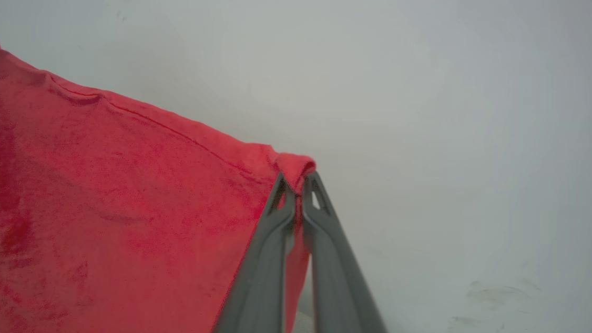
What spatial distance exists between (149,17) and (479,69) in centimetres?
44.4

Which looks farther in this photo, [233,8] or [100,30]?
[100,30]

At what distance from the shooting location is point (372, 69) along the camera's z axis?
31.2 centimetres

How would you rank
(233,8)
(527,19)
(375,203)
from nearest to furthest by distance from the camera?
(527,19) < (233,8) < (375,203)

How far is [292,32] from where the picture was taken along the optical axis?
32.1 centimetres

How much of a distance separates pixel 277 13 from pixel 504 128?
306mm

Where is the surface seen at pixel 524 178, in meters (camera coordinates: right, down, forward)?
(0.286, 0.015, 0.316)

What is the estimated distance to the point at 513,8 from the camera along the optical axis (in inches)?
9.89

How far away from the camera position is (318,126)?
0.366m

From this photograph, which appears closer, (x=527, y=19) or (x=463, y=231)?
(x=527, y=19)

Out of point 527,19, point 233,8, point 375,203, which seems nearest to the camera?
point 527,19

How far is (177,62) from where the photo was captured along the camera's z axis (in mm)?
386

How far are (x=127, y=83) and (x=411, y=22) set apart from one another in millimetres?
447

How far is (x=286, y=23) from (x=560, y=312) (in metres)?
0.603

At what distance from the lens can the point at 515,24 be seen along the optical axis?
0.839 ft

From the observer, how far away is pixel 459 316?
17.96 inches

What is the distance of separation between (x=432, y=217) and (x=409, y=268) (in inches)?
4.48

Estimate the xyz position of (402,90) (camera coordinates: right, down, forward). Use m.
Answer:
(0.130, -0.093, 0.313)

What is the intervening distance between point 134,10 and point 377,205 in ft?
1.533

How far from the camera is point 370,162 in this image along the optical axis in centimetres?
36.9

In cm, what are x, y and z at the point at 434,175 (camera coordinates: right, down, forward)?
(18.8, 1.2, 35.0)

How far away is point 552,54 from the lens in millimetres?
254
